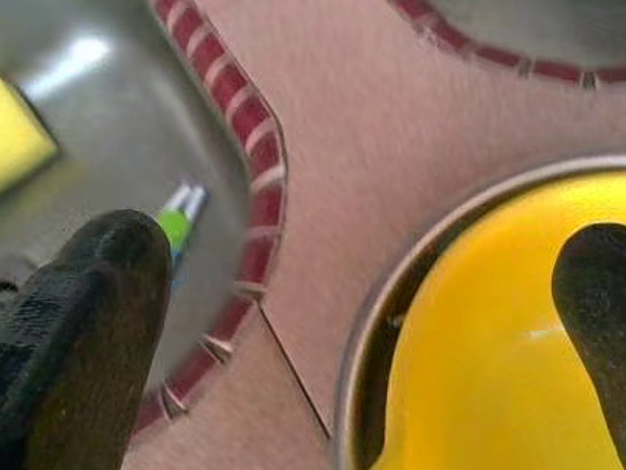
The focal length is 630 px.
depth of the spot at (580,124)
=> 7.8in
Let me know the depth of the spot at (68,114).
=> 17.8in
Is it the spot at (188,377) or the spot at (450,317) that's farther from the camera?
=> the spot at (188,377)
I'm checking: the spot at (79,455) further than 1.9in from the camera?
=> yes
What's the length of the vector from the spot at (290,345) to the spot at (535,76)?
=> 4.7in
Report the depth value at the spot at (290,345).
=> 7.5in
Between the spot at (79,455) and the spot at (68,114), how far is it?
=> 16.7in
